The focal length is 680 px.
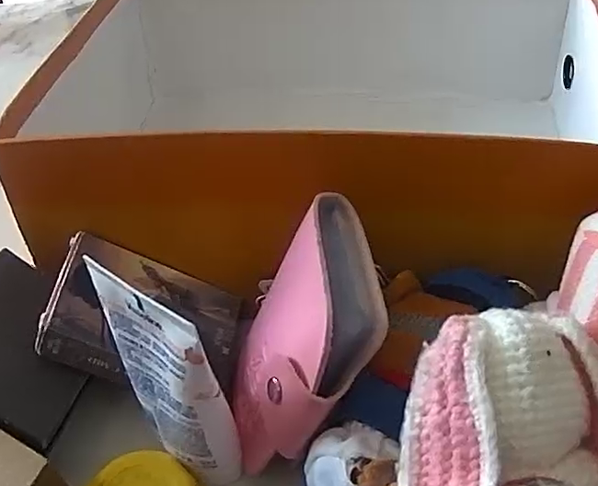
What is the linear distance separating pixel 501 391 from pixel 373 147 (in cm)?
11.1

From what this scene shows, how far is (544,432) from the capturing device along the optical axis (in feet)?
0.678

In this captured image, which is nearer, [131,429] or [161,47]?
[131,429]

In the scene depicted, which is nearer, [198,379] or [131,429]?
[198,379]

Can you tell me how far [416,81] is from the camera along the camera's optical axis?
19.16 inches

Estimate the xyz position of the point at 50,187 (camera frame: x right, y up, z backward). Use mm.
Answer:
(-116, 28, -306)

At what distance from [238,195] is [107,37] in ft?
0.627

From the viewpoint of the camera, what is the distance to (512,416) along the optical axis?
20.6 cm

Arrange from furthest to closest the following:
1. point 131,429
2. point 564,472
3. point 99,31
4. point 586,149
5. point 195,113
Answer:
point 195,113 > point 99,31 > point 131,429 > point 586,149 > point 564,472

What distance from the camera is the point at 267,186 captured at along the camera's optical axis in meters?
0.291

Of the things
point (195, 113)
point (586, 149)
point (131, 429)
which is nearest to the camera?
point (586, 149)

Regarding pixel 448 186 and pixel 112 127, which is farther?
pixel 112 127

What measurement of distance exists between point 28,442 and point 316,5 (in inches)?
12.90

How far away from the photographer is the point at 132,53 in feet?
1.510

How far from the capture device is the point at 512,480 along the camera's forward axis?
20.3 cm

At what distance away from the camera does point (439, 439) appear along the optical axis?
20.7cm

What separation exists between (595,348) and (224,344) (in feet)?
0.547

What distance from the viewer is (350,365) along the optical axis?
0.237 metres

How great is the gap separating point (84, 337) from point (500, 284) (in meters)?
0.184

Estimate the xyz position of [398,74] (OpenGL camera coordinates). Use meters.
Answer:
(0.068, 0.122, -0.485)

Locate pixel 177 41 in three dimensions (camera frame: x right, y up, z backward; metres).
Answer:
(-0.092, 0.146, -0.483)

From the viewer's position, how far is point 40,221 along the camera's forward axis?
12.66 inches

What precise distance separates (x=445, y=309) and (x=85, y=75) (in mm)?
254
